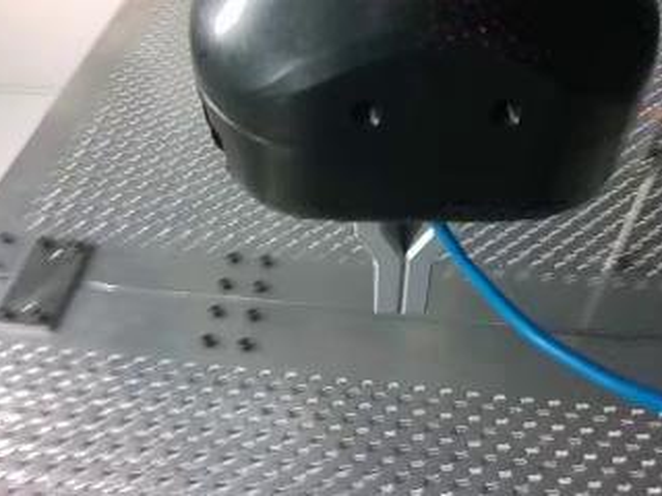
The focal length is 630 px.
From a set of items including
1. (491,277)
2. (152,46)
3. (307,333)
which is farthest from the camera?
(152,46)

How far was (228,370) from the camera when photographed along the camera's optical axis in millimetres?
488

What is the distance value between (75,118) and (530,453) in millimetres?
583

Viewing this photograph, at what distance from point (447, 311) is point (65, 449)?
1.009 ft

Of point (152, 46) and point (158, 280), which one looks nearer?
point (158, 280)

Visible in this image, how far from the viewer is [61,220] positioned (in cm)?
60.6

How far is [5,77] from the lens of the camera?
189.5cm

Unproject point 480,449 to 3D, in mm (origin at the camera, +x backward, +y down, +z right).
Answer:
(-437, 143, 106)

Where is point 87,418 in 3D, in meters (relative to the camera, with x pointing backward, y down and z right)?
(-0.466, 0.125, -0.178)

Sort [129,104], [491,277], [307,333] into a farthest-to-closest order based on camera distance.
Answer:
[129,104] > [491,277] > [307,333]

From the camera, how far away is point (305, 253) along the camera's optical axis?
570mm

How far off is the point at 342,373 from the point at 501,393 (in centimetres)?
12.2

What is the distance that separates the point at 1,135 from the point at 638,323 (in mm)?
1818

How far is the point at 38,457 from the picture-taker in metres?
0.447

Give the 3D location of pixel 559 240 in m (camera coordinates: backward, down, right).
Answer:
(-0.569, -0.007, 0.209)

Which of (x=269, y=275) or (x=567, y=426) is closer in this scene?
(x=567, y=426)

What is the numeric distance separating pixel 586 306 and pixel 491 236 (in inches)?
4.16

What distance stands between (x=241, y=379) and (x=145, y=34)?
0.544 m

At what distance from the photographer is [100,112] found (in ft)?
2.370

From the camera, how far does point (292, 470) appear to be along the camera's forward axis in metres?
0.433

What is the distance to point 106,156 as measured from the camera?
67.1 centimetres

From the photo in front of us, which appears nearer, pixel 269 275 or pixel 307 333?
pixel 307 333

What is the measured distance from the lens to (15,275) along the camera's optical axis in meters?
0.556
